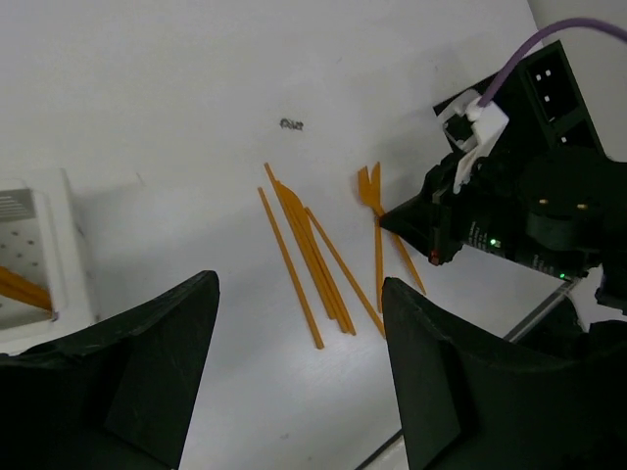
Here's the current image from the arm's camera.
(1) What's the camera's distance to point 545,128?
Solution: 0.442 m
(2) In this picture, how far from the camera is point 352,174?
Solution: 0.469 m
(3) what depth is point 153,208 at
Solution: 0.361 m
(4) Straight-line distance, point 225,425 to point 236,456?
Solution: 0.034 m
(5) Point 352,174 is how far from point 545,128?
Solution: 0.229 m
